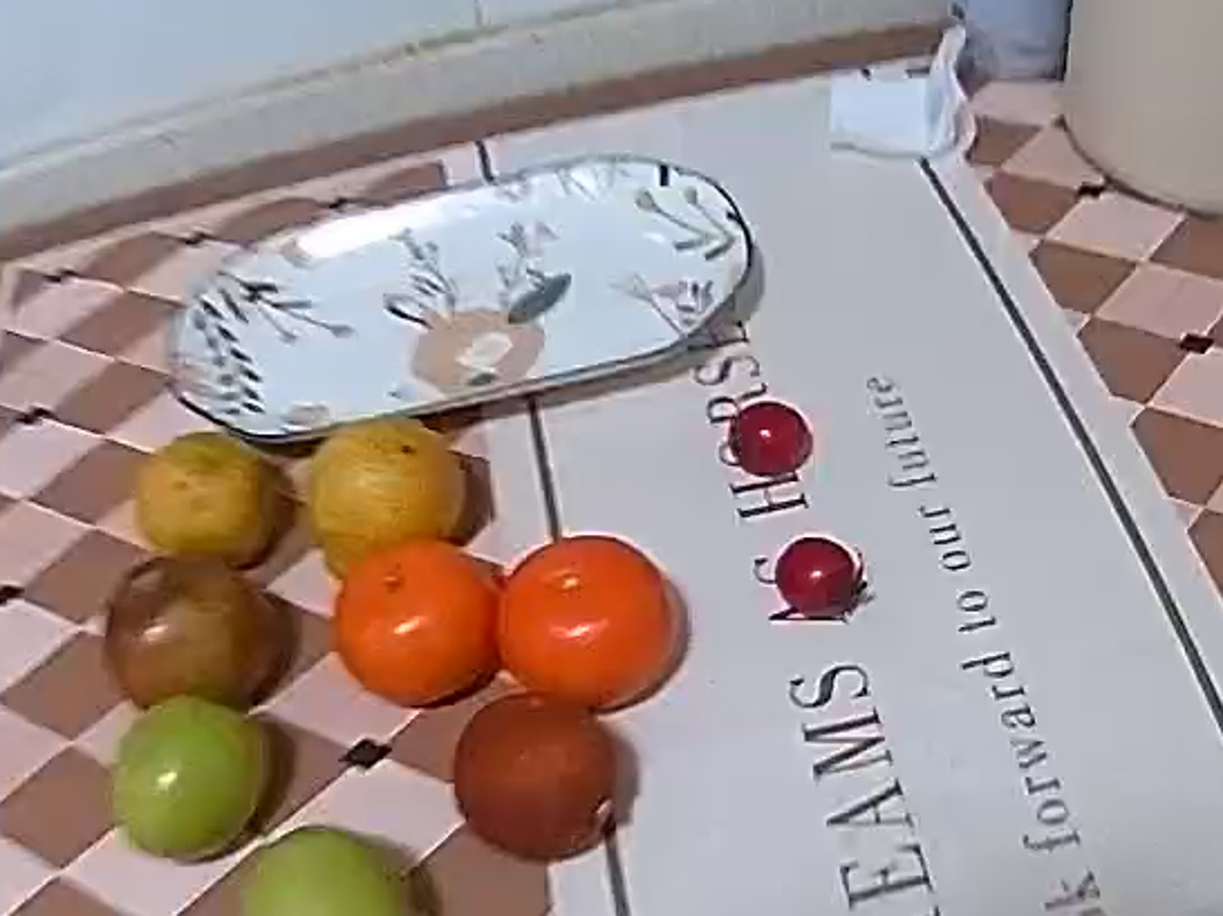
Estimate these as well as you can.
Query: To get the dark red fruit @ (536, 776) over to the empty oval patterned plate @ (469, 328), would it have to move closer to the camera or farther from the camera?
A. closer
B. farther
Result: B. farther
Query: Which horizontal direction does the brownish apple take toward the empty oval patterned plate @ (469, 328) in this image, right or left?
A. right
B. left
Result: A. right
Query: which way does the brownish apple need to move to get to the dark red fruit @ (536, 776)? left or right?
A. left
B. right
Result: B. right
